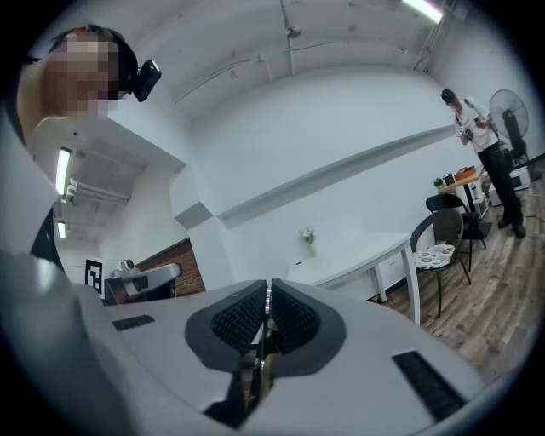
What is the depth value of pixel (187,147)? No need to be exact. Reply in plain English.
About 1.4 metres from the camera.
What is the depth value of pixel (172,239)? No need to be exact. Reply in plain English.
About 1.5 metres from the camera.
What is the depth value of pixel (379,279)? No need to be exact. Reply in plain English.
About 1.0 metres from the camera.
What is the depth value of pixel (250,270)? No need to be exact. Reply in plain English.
About 1.3 metres from the camera.
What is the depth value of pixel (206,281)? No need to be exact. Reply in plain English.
About 1.2 metres from the camera.
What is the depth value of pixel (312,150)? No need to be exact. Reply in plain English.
About 1.1 metres from the camera.
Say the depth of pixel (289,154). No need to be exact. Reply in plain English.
About 1.2 metres.
